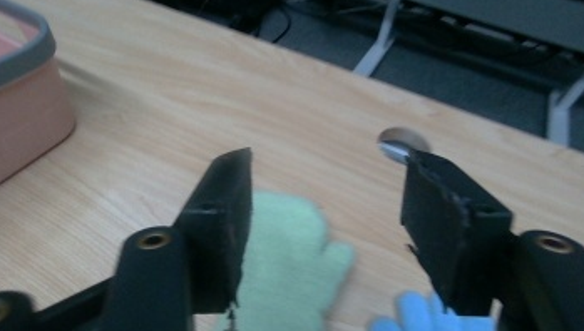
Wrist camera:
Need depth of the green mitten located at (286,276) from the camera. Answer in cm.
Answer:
22.1 centimetres
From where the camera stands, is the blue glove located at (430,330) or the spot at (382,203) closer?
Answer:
The blue glove located at (430,330)
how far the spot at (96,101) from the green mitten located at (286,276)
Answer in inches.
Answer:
9.7 inches
